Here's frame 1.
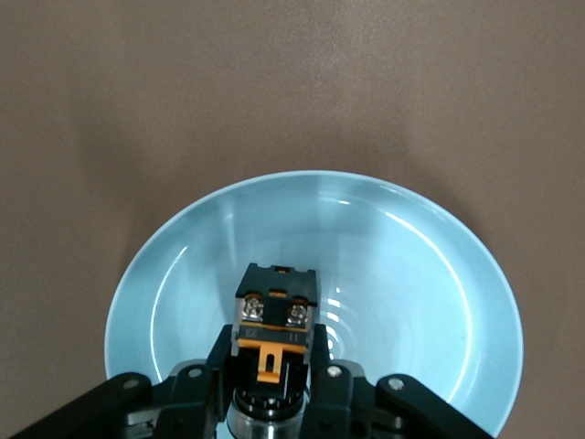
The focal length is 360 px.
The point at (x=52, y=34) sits 14.0 cm from the camera.
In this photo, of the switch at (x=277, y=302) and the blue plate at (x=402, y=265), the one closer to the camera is the switch.
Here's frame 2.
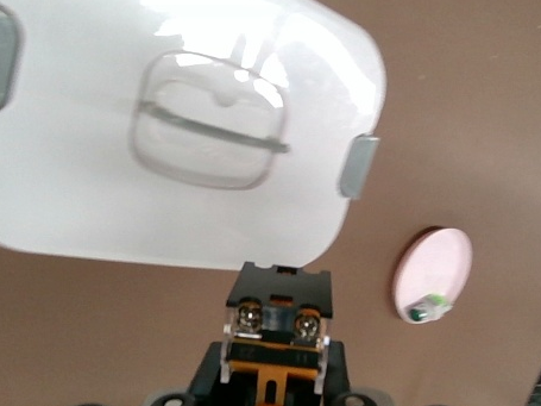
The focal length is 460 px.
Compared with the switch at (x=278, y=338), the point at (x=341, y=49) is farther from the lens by 27.2 cm.
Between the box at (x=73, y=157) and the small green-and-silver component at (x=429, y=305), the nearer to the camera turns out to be the box.
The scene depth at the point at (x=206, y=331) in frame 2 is 60.7 cm.
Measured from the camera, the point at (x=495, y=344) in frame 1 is 16.2 cm away.
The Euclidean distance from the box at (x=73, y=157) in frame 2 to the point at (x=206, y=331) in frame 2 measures 35.4 cm.
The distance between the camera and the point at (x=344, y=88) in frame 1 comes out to 14.5 cm.
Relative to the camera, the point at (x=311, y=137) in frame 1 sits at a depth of 15.0 cm.
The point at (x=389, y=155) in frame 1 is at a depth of 15.2 cm.
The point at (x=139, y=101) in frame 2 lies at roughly 32.8 cm from the camera.
